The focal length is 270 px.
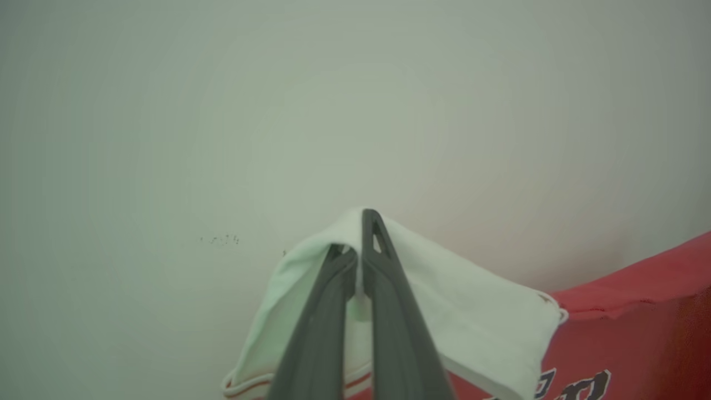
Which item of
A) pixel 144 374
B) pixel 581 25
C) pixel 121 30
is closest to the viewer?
pixel 121 30

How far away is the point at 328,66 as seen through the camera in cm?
15.3

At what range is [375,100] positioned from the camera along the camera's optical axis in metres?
0.167

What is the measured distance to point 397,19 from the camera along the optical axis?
6.35 inches

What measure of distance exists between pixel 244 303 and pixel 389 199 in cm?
11.6

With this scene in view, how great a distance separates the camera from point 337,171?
6.65 inches

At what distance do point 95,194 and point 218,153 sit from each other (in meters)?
0.062

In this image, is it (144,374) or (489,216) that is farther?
(489,216)

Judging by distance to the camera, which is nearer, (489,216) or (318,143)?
(318,143)

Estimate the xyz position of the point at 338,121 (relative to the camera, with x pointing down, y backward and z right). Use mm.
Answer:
(-55, -162, -11)

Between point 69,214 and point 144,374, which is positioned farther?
point 144,374

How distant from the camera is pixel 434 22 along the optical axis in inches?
6.69

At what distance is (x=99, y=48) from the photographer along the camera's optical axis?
0.115 meters

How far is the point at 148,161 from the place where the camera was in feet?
0.434

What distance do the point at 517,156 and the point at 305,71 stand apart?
0.199m

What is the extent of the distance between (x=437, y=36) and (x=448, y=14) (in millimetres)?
16

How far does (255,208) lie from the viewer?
156 millimetres

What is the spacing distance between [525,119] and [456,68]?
97 millimetres

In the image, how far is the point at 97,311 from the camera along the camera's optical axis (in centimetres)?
13.8

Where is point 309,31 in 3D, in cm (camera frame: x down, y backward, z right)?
(-10.0, -14.6, -2.6)

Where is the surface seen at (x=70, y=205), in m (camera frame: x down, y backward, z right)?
(-0.003, -0.124, -0.141)

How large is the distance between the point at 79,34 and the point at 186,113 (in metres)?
0.054

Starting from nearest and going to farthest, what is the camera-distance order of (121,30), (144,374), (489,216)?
(121,30)
(144,374)
(489,216)
